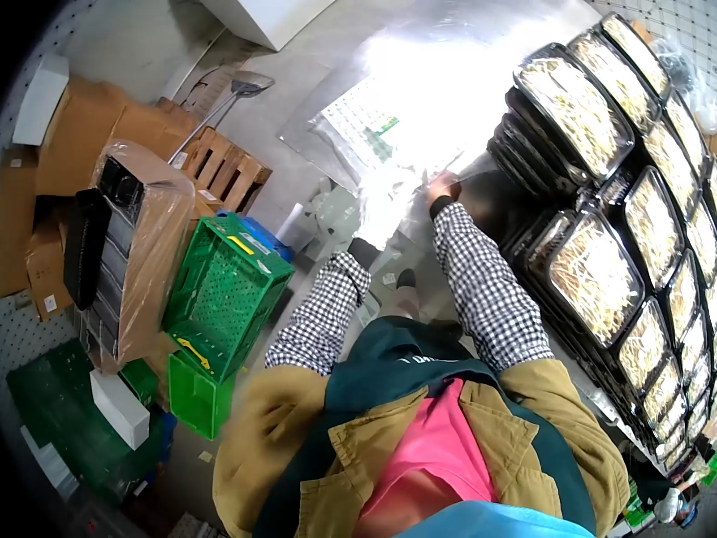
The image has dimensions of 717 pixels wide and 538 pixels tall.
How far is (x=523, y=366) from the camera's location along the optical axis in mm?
240

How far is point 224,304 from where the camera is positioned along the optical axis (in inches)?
47.78

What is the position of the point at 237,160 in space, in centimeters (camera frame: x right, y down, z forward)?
(-66.3, -57.3, 131.0)

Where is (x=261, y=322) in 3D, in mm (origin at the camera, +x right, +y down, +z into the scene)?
(-418, 222, 1119)

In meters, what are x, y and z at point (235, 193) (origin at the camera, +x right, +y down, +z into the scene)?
(-0.657, -0.392, 1.327)

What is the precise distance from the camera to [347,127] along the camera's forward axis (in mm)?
554

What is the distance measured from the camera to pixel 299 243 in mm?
1439

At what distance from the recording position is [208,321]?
1243 millimetres

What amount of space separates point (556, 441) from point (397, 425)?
14.2cm

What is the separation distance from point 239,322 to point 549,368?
4.124 feet

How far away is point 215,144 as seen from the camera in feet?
4.301

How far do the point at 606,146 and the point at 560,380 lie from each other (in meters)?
0.303

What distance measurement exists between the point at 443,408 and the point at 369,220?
0.967ft

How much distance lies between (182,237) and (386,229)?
82.0cm

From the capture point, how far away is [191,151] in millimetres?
1327

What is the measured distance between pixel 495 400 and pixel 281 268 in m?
0.921

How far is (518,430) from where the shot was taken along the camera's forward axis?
16.2 centimetres

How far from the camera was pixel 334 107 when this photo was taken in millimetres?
548
